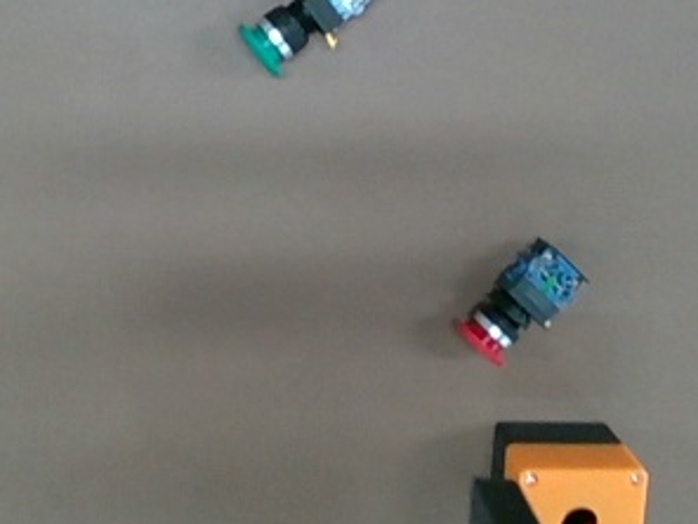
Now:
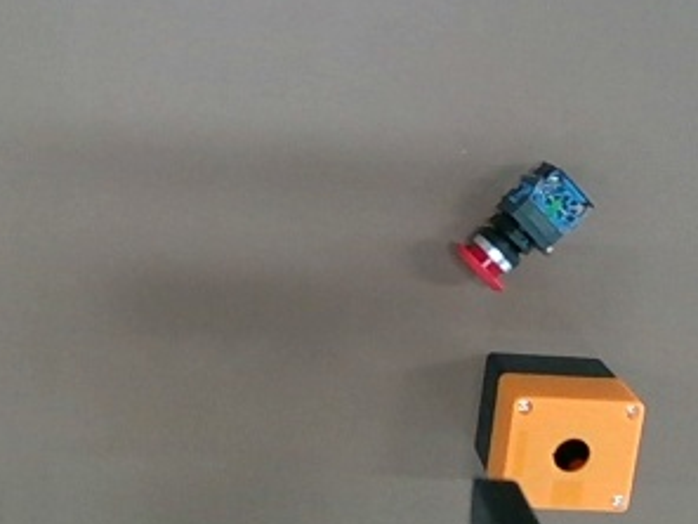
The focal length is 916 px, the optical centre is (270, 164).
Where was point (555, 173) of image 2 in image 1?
[548, 250]
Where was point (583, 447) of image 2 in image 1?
[590, 515]
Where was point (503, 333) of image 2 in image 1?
[509, 403]
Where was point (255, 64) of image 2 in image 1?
[255, 161]
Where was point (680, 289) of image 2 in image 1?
[679, 352]
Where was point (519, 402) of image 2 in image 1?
[526, 474]
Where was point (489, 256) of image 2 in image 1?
[489, 332]
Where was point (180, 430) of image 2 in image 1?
[202, 509]
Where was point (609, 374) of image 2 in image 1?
[614, 439]
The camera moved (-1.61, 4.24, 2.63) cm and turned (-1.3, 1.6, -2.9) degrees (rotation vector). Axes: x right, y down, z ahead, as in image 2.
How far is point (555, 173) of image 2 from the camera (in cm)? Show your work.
Same point in image 1: (548, 250)
Lens distortion: small
Corrected for the turn = (548, 250) rotated by (1.3, -1.6, 2.9) degrees = (516, 242)
Shift in y = 242 − 173 = 69 px
Pixels from centre = 242 − 164 = 78 px
Depth = (focal length × move down − pixels from centre × move ahead) / shift = (916 × 4.24 − 78 × 2.63) / 69 = (3883.84 − 205.14) / 69 = 3678.7 / 69 = 53.3 cm
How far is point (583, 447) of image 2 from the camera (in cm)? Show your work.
Same point in image 1: (590, 515)
Lens distortion: small
Corrected for the turn = (590, 515) rotated by (1.3, -1.6, 2.9) degrees = (542, 503)
Shift in y = 503 − 447 = 56 px
Pixels from centre = 503 − 164 = 339 px
Depth = (focal length × move down − pixels from centre × move ahead) / shift = (916 × 4.24 − 339 × 2.63) / 56 = (3883.84 − 891.57) / 56 = 2992.27 / 56 = 53.4 cm
